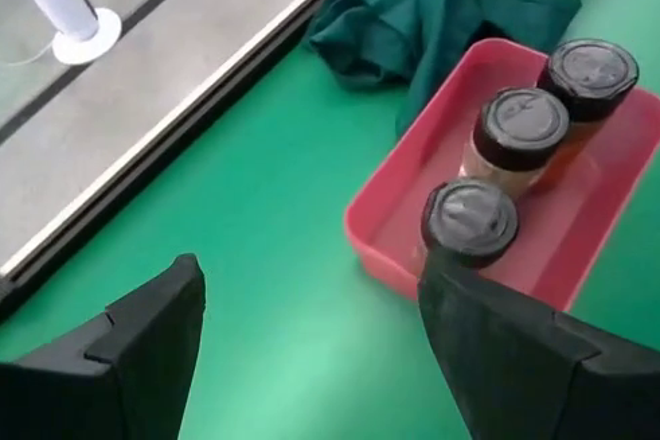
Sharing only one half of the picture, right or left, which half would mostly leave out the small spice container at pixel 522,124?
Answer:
left
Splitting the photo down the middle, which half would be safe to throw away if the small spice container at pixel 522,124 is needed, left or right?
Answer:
left
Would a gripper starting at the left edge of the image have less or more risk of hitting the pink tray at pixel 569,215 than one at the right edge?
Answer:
less
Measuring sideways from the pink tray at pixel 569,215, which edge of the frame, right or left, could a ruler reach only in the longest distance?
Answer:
left
